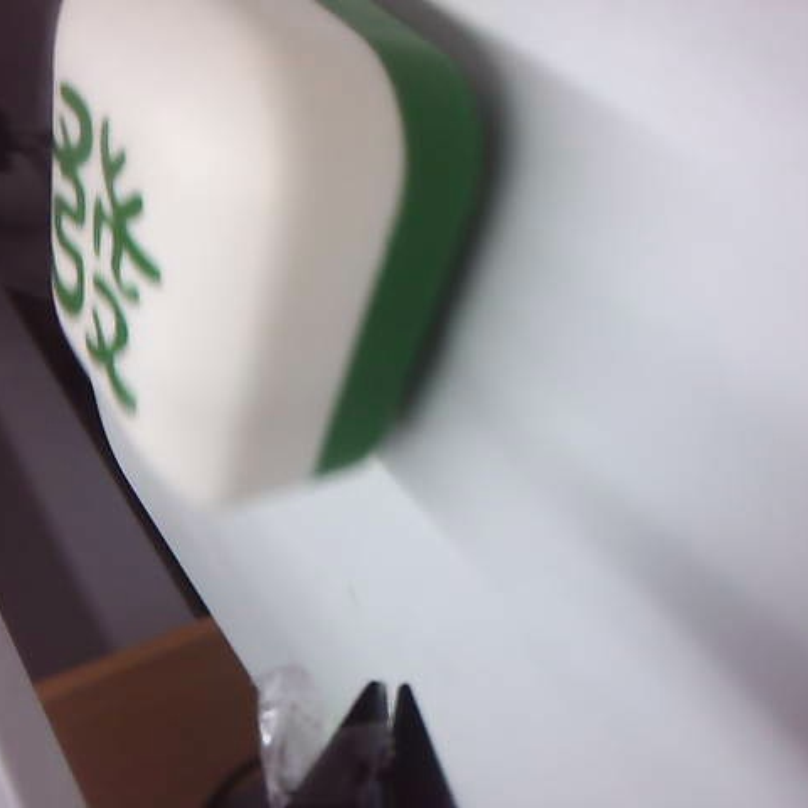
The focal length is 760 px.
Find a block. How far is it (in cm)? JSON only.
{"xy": [248, 217], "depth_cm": 11.9}
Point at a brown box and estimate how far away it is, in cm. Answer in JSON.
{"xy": [145, 726], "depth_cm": 121.5}
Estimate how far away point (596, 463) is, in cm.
14.9
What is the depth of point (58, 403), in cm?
200.1
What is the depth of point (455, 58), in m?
0.154
